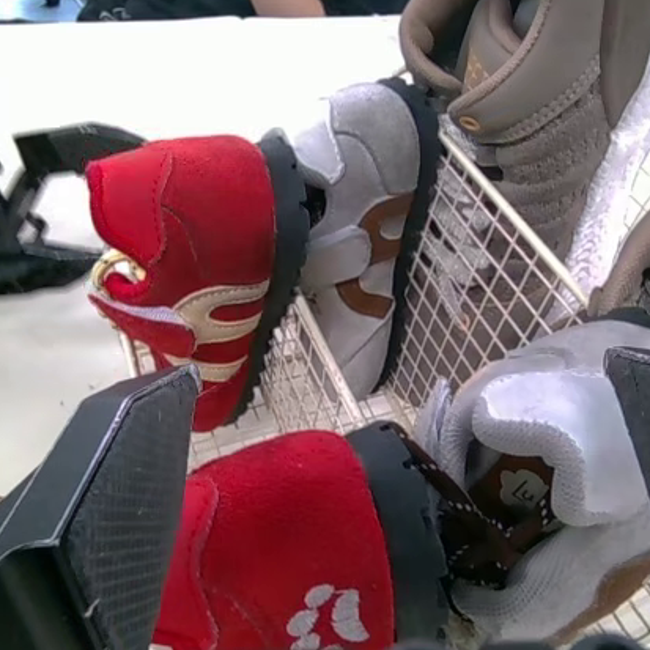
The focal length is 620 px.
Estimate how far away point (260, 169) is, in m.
0.200
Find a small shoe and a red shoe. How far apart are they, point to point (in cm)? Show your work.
Small shoe: pixel (367, 153), depth ≈ 23.2 cm
Red shoe: pixel (206, 216), depth ≈ 19.6 cm
Difference in the image plane ≈ 6.0 cm
Depth difference = 23.2 - 19.6 = 3.6 cm
Straight-line distance = √(difference in the image plane² + depth difference²) = √(6.0² + 3.6²) = 7.0 cm
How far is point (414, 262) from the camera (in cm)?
28.1
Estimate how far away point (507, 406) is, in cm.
13.0
